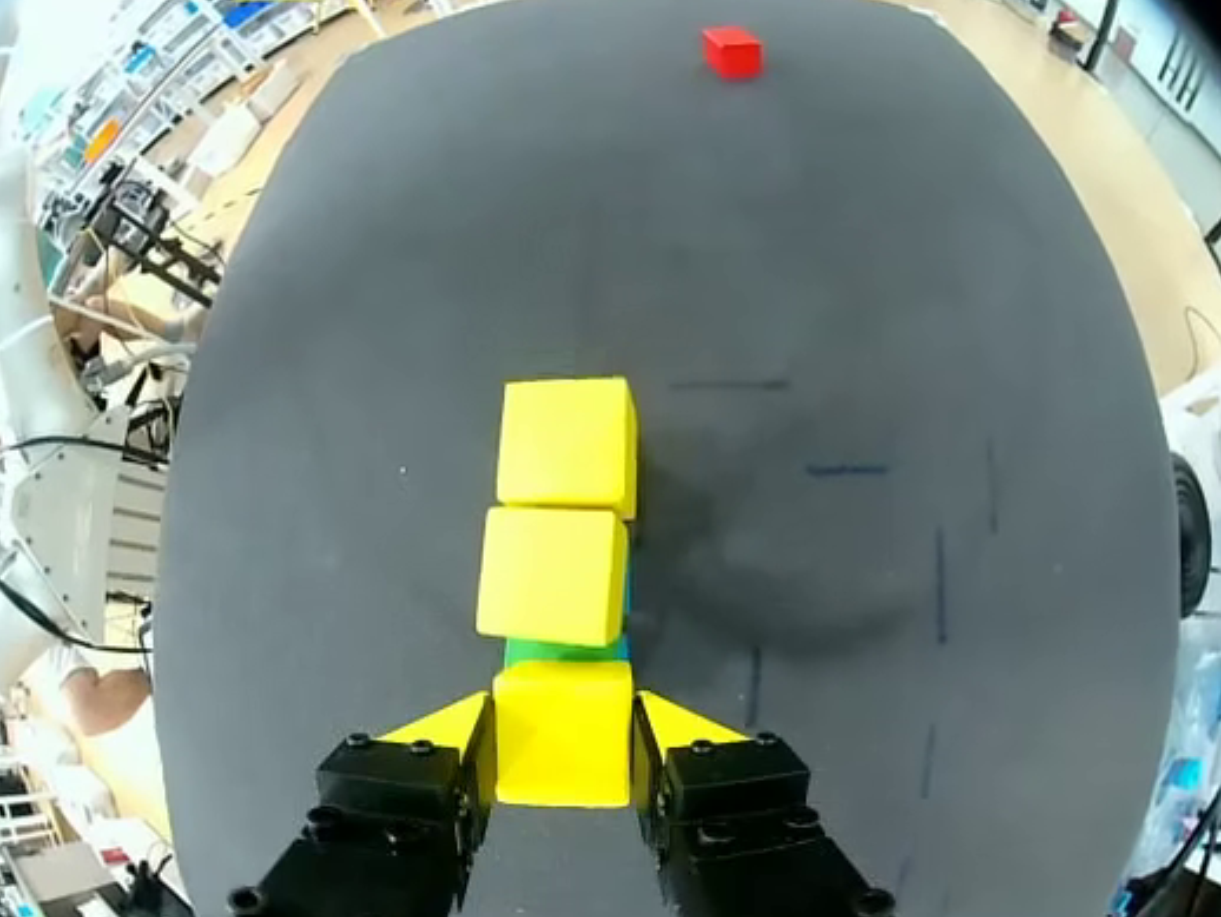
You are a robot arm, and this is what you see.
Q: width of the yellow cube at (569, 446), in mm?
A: About 32mm.
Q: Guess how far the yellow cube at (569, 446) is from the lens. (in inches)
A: It's roughly 4.5in from the lens.
